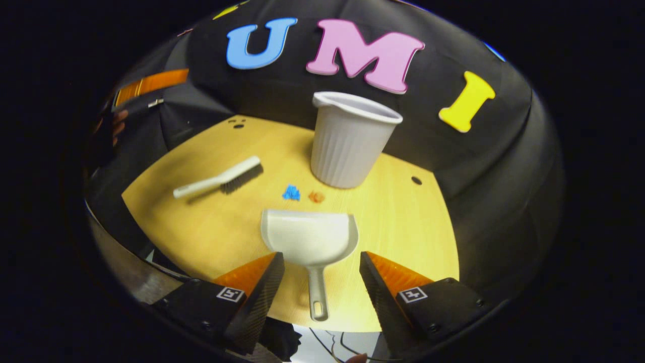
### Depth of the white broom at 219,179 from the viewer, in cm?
Around 32.1 cm.

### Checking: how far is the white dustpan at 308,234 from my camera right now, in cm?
Around 32.6 cm.

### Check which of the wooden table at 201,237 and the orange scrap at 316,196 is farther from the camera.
The orange scrap.

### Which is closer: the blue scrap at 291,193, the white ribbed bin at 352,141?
The white ribbed bin.

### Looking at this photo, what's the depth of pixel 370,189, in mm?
Around 487 mm.

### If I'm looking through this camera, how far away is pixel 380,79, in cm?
Around 40.9 cm.

